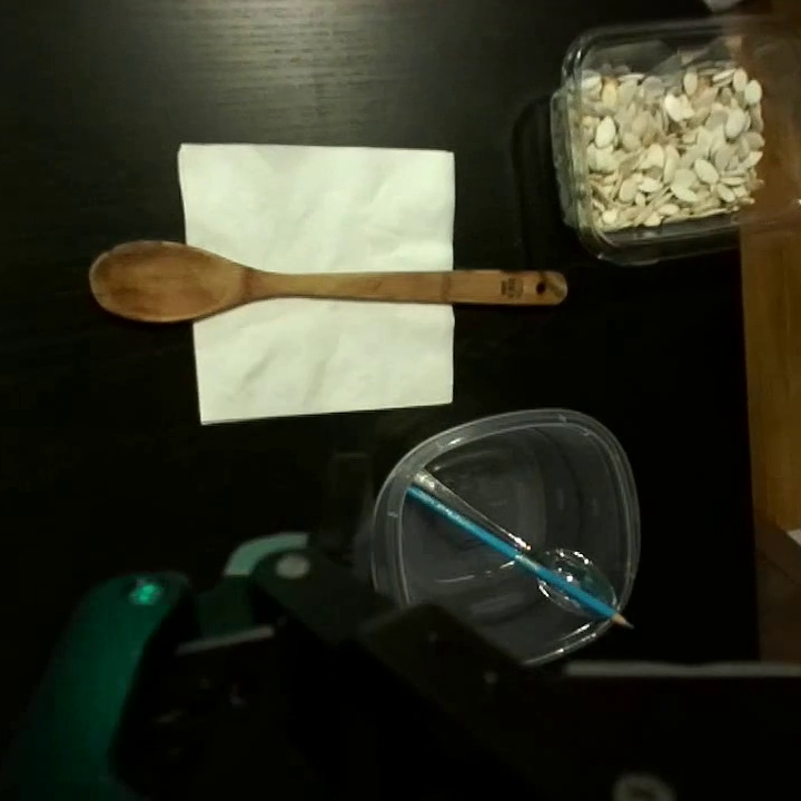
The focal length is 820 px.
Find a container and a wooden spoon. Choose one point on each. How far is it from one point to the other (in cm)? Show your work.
Container: at (534, 465), depth ≈ 55.6 cm
Wooden spoon: at (164, 282), depth ≈ 47.5 cm
Difference across the image ≈ 25.2 cm
Depth difference = 55.6 - 47.5 = 8.1 cm
Distance = sqrt(difference across the image^2 + depth difference^2) = sqrt(25.2^2 + 8.1^2) = 26.5 cm
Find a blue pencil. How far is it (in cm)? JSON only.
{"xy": [485, 537], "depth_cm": 52.7}
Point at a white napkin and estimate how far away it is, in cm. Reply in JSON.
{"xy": [302, 209], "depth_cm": 49.9}
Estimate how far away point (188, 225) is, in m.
0.48
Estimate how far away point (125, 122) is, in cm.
46.3
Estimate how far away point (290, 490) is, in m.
0.52
